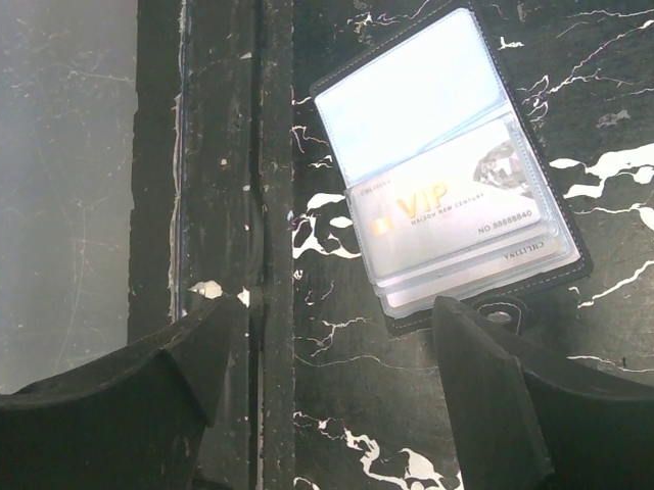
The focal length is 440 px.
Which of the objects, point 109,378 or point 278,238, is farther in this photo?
point 278,238

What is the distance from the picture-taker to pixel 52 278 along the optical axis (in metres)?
0.406

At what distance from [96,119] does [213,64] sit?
0.136m

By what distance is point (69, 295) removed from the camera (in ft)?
1.282

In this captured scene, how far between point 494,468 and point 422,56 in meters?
0.205

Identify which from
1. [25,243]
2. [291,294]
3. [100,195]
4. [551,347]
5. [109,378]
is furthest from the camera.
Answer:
[25,243]

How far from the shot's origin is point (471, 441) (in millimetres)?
108

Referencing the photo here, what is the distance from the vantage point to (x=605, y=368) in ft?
0.623

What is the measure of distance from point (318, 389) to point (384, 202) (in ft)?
0.382

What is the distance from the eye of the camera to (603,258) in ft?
0.637

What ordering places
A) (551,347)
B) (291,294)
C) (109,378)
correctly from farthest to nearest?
1. (291,294)
2. (551,347)
3. (109,378)

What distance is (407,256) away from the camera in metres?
0.226

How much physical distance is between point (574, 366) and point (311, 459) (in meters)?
0.214

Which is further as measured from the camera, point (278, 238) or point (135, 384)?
point (278, 238)

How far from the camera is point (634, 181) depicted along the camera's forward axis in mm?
191

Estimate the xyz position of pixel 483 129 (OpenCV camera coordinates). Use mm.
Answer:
(77, -57, 215)

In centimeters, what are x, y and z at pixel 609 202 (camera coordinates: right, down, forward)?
(12.7, -1.9, 19.5)

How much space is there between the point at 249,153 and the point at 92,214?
17.1 centimetres

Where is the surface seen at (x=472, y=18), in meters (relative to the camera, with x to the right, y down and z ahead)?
(0.074, -0.115, 0.223)

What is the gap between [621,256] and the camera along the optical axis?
19.1 cm

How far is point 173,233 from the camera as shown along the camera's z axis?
33.1 cm

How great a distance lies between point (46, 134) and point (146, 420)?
445 mm

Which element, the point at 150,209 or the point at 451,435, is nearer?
the point at 451,435
